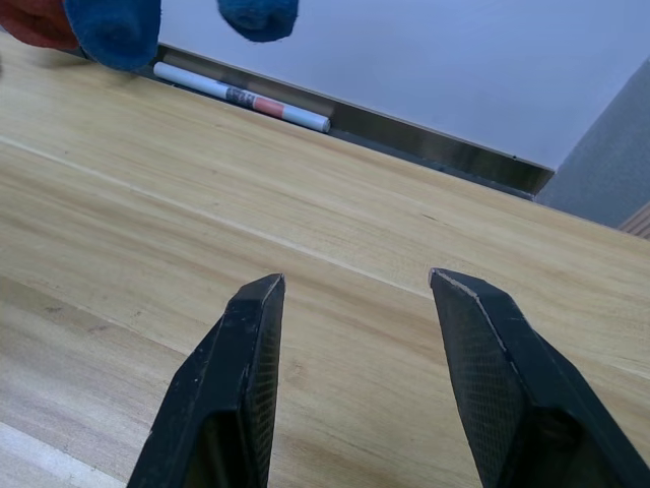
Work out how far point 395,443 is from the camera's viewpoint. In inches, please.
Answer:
6.7 inches, roughly.
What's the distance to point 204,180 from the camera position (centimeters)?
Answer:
About 24.9 centimeters.
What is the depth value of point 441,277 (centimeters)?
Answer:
I'd say 9.5 centimeters.
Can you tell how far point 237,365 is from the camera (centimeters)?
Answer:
Somewhere near 6.4 centimeters.
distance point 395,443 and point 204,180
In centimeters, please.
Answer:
Around 18.2 centimeters, point to point.
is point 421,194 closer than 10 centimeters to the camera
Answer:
No
